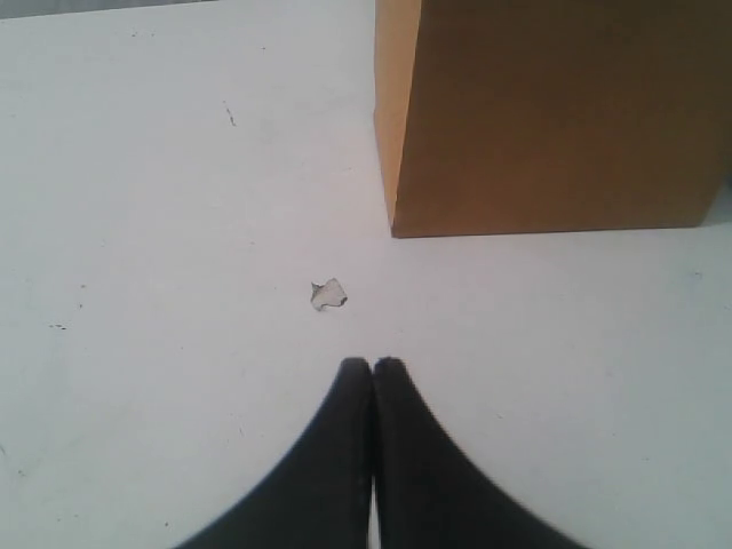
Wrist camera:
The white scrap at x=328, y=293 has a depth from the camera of 33.9 centimetres.
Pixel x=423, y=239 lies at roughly 37.8 centimetres from the camera.
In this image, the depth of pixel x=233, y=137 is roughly 47.7 centimetres.
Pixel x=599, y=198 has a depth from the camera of 35.6 centimetres.
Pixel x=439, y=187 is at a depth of 34.1 centimetres.
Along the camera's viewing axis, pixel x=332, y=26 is 67.7 centimetres out.
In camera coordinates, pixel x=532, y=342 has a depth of 31.4 centimetres.
